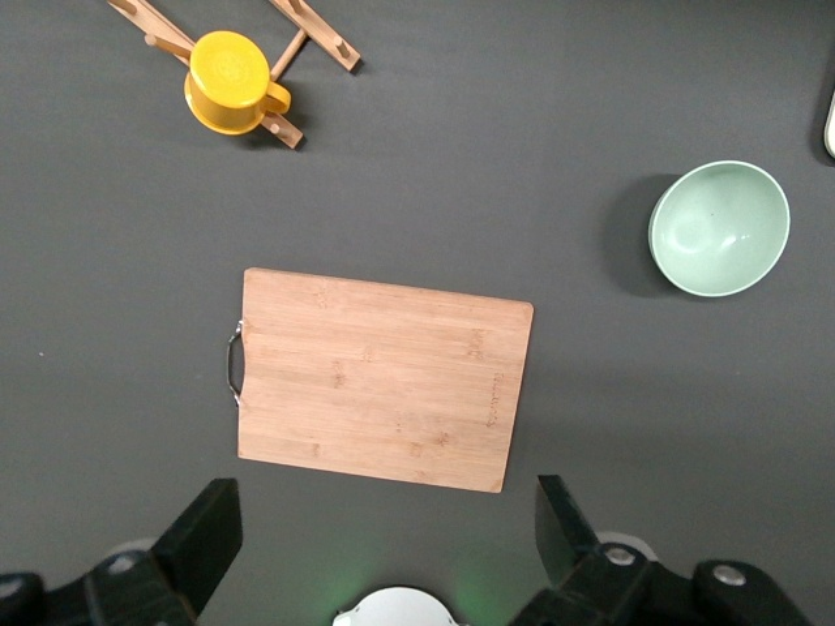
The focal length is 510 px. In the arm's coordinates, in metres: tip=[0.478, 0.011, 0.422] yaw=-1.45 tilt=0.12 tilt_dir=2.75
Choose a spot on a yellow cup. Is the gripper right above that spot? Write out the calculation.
Yellow cup: pixel (230, 90)
Where the gripper would land: (434, 302)
Error right in the picture ≈ -0.174 m
Error up in the picture ≈ 0.208 m
Picture right, in the arm's axes = (cos(yaw), sin(yaw)) = (cos(-1.45), sin(-1.45)) = (0.121, -0.993)
Picture up, in the arm's axes = (-sin(yaw), cos(yaw)) = (0.993, 0.121)
Move = error right × picture right + error up × picture up = -0.174 × (0.121, -0.993) + 0.208 × (0.993, 0.121) = (0.185, 0.198) m
Target = tip + move = (0.478, 0.011) + (0.185, 0.198) = (0.663, 0.209) m
Length of the move = √(0.185² + 0.198²) = 0.271 m
Lined up (within 0.02 m)? 0.271 ≥ 0.02, so no
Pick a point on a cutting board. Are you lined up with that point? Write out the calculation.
Cutting board: pixel (381, 381)
Where the gripper would land: (434, 302)
Error right in the picture ≈ -0.063 m
Error up in the picture ≈ -0.094 m
Picture right, in the arm's axes = (cos(yaw), sin(yaw)) = (cos(-1.45), sin(-1.45)) = (0.121, -0.993)
Picture up, in the arm's axes = (-sin(yaw), cos(yaw)) = (0.993, 0.121)
Move = error right × picture right + error up × picture up = -0.063 × (0.121, -0.993) + (-0.094) × (0.993, 0.121) = (-0.101, 0.051) m
Target = tip + move = (0.478, 0.011) + (-0.101, 0.051) = (0.377, 0.062) m
Length of the move = √((-0.101)² + 0.051²) = 0.113 m
Lined up (within 0.02 m)? 0.113 ≥ 0.02, so no
